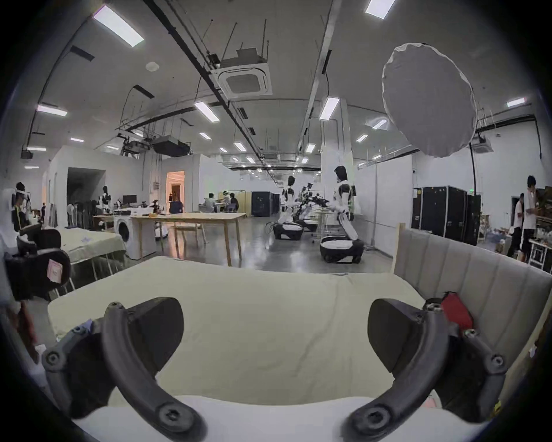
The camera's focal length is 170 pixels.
I need the actual distance from the surface at x=300, y=219 to the surface at x=324, y=129, not the on-screen one. Report lengths in meters. Answer in JSON.
=> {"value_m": 3.67}
From where the camera stands, is the surface at x=348, y=257 or the surface at x=189, y=243 closer? Answer in JSON.
=> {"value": "surface at x=348, y=257"}
distance from the surface at x=278, y=350 to the surface at x=218, y=209, in meters? Answer in JSON.
=> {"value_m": 6.91}
What's the range from the camera to the surface at x=300, y=219, in meters? Answer in JSON.
=> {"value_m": 5.09}
Distance of the surface at x=324, y=129 from the lens, in meters? Answer in JSON.
=> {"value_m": 5.55}
How much distance separates the camera from the surface at x=218, y=209, in meters? Answer in JSON.
=> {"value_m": 6.83}
Is the surface at x=312, y=176 nearer the camera than the surface at x=278, y=350, or is it the reverse? Answer in JSON.
=> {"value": "surface at x=278, y=350"}
Not the pixel distance, the real one: how far is the surface at x=189, y=243 from the surface at x=348, y=257, in meters? Answer in JSON.
=> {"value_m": 3.38}
